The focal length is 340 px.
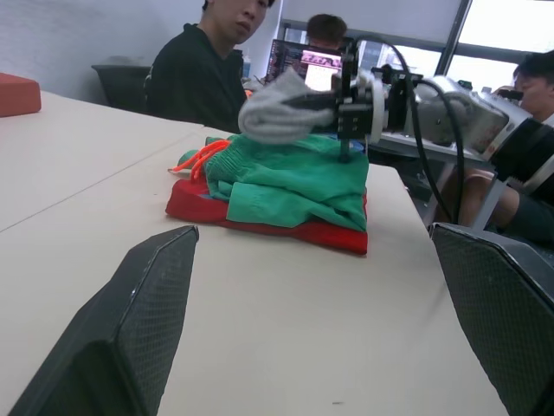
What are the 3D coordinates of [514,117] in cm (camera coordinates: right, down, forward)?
(24.0, -8.9, 33.6)

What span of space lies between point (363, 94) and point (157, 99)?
706 mm

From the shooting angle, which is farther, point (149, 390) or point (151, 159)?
point (151, 159)

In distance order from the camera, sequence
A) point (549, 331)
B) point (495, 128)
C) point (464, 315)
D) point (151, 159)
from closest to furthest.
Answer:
point (549, 331) < point (464, 315) < point (495, 128) < point (151, 159)

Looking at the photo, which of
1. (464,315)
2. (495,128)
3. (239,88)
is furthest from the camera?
(239,88)

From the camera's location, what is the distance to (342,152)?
39.1 centimetres

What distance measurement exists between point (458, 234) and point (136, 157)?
1.536 ft

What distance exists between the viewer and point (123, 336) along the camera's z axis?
5.7 cm

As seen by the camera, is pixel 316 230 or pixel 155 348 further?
pixel 316 230

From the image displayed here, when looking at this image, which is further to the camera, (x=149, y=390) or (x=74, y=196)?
(x=74, y=196)

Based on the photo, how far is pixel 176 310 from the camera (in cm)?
8.1

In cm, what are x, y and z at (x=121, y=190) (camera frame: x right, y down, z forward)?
(-16.8, -1.8, 37.5)

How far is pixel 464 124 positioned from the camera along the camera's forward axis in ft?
1.140

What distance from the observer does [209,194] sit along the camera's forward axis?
362 mm

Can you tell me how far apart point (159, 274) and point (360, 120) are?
0.319 metres

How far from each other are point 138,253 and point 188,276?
0.070 feet

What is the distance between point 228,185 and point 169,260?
0.289 meters

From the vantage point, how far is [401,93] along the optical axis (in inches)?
13.76

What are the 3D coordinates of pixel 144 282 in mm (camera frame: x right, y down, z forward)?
(-25, 15, 65)

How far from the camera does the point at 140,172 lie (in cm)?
43.3

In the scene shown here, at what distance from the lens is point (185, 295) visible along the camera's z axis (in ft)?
0.294

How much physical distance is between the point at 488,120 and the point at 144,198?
1.197ft

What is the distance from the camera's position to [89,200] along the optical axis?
342 mm
